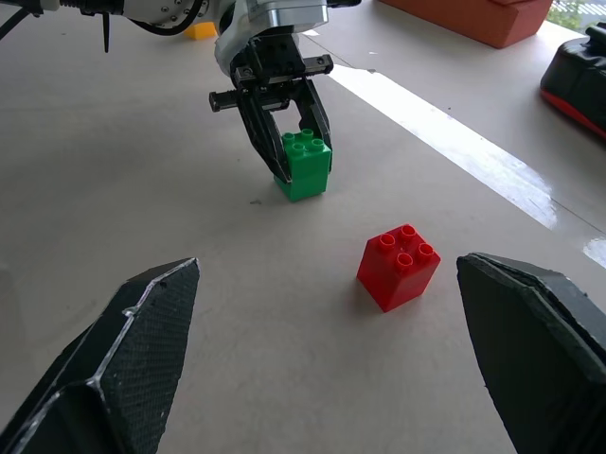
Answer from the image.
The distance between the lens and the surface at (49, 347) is 19.7 centimeters.
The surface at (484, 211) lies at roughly 28.0 centimeters from the camera.
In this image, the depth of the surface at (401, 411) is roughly 18.2 centimeters.
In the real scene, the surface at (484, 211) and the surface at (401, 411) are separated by 16.9 centimeters, point to point.
